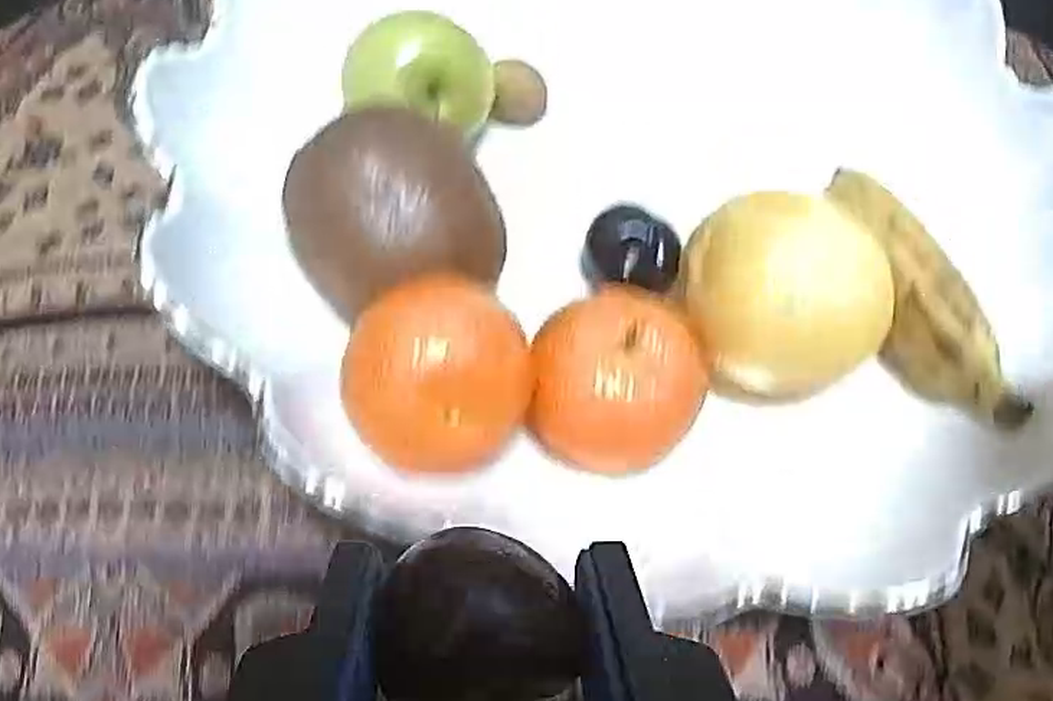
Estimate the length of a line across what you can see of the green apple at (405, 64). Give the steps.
Actual span ≈ 4.8 cm
Endpoints: (347, 49), (498, 90)
Span in the image = √((498 - 347)² + (90 - 49)²) = 156 px
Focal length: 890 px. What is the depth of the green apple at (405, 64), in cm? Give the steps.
Distance = focal length · actual span / span in the image = 890 · 4.8 / 156 = 27.4 cm
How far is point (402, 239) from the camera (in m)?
0.22
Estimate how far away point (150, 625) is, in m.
0.21
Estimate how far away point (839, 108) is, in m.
0.29
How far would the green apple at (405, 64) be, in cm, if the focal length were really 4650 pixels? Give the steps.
Distance = focal length · actual span / span in the image = 4650 · 4.8 / 156 = 143.1 cm
